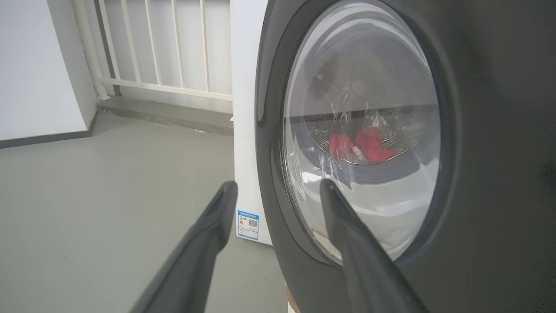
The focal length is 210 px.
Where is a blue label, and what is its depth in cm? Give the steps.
Position in the image: (248, 224)
Endpoints: (237, 225), (259, 226)
Apparent span = √((259 − 237)² + (226 − 225)²) = 22 px
True span ≈ 7.3 cm
Distance = focal length × true span / apparent span = 210 × 7.3 / 22 = 69.7 cm
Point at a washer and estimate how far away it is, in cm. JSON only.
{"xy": [245, 109], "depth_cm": 47.6}
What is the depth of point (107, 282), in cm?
55.2
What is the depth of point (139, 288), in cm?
53.2
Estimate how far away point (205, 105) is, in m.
1.439
